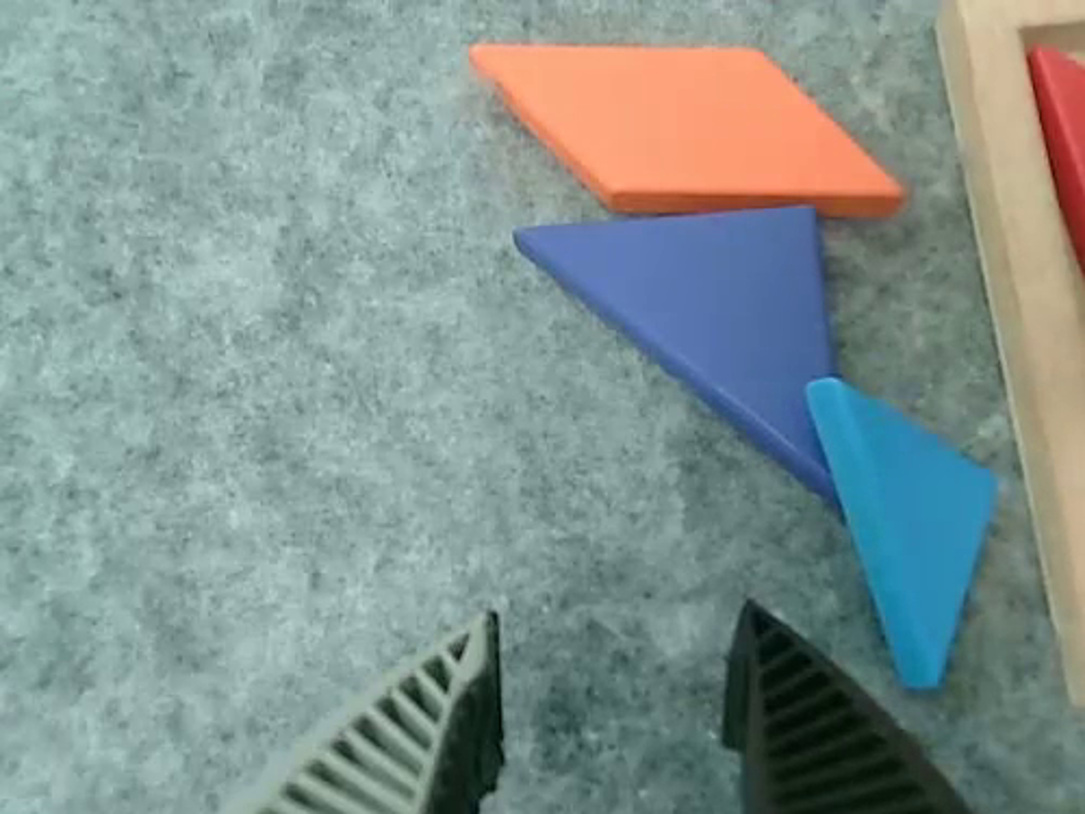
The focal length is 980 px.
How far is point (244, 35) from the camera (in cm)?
16.8
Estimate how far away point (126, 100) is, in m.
0.165
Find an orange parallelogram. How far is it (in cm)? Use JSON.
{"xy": [684, 126], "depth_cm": 15.8}
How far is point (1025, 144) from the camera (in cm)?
15.9
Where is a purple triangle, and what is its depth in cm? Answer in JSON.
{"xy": [715, 304], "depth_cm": 15.0}
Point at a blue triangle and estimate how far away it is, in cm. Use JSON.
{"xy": [901, 509], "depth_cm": 14.1}
